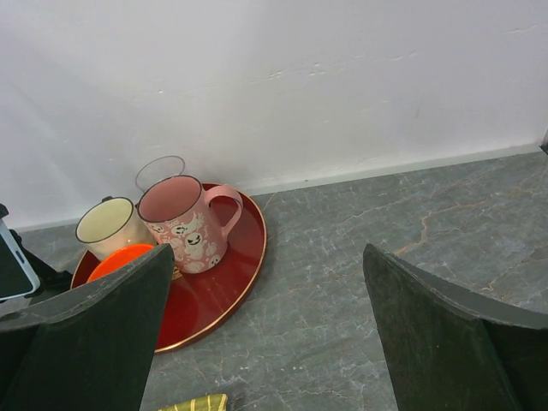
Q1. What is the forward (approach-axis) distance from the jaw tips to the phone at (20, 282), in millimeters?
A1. Around 130 mm forward.

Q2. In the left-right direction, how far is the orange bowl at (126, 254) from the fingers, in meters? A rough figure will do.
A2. Estimate: 0.20 m left.

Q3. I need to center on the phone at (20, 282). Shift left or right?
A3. left

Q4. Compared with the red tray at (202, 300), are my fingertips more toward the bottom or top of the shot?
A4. The fingertips are nearer the top of the shot than the red tray at (202, 300).

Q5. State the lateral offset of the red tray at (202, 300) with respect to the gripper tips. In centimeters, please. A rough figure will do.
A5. 9 cm left, roughly.

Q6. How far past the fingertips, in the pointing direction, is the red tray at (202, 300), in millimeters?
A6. 114 mm from the fingertips.

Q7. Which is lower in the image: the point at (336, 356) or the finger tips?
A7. In the image, the point at (336, 356) appears lower than the finger tips.

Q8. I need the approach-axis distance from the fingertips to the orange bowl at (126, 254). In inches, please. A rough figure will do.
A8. 7 in in the pointing direction.

